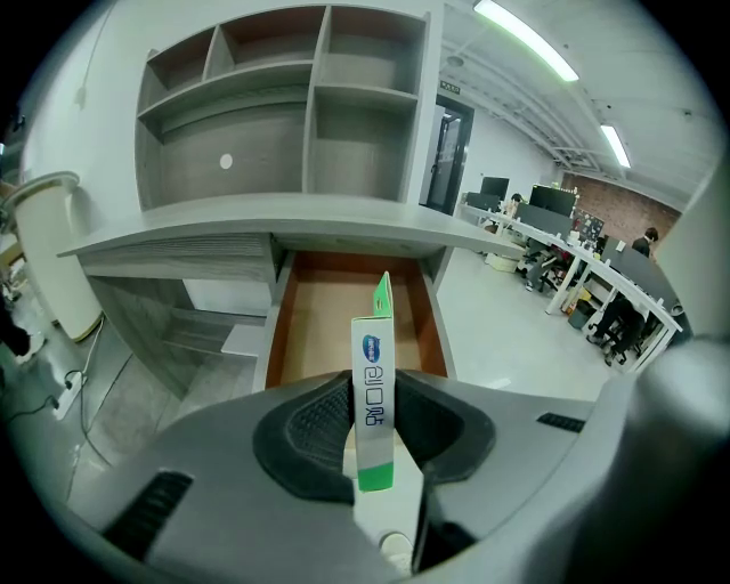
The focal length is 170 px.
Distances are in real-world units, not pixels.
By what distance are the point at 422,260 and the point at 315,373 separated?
214 mm

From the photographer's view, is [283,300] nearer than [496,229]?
Yes

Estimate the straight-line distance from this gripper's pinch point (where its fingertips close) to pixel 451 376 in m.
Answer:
0.101

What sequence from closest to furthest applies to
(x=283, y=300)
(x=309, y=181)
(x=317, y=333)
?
(x=283, y=300)
(x=317, y=333)
(x=309, y=181)

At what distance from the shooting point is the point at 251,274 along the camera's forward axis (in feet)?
0.666

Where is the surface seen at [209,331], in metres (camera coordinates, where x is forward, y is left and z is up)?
(0.509, 0.588, -0.158)

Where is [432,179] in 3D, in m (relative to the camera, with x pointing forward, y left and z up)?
(3.296, -1.483, 2.435)

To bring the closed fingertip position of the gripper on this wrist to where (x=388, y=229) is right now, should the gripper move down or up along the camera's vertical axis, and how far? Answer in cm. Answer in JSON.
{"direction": "up", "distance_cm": 10.5}

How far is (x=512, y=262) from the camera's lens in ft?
6.973

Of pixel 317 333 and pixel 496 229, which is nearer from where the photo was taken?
pixel 317 333

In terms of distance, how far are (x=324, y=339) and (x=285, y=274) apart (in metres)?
0.099

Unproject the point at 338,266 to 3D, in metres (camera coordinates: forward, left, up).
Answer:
(0.290, 0.047, 0.040)

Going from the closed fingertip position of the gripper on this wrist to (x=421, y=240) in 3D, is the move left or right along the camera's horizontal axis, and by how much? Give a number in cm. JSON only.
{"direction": "right", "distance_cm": 4.3}

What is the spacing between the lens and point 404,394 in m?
0.083

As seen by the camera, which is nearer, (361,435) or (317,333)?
(361,435)

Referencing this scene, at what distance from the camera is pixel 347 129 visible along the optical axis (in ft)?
1.298

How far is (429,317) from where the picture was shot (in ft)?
0.684

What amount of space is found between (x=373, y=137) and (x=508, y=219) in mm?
2402

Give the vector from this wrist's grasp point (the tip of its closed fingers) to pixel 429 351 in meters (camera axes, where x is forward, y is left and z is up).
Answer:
(0.090, -0.071, -0.024)

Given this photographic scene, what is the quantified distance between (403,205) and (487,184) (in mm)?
3112

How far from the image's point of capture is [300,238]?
0.650ft

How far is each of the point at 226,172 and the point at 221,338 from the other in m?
0.564

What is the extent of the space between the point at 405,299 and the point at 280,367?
0.205 m

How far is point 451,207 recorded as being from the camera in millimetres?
2995

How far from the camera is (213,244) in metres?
0.169

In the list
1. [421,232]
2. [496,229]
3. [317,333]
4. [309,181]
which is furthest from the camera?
[496,229]

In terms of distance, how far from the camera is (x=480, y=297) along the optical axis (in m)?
1.466
